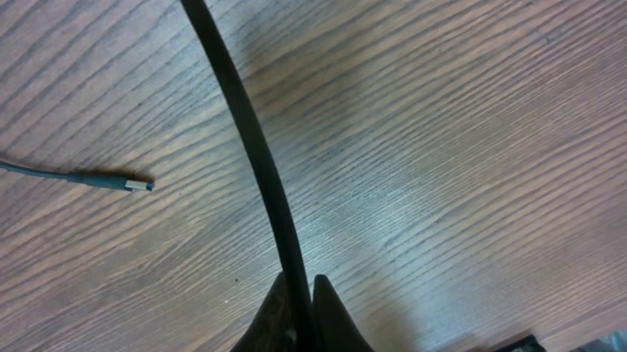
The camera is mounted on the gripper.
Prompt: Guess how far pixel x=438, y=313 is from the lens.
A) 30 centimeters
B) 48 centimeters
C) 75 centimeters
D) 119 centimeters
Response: A) 30 centimeters

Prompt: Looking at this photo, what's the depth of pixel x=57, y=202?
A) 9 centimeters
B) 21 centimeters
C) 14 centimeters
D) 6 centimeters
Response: B) 21 centimeters

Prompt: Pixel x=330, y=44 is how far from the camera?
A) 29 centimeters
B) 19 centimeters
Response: B) 19 centimeters

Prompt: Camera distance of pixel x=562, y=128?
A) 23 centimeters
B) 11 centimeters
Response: A) 23 centimeters

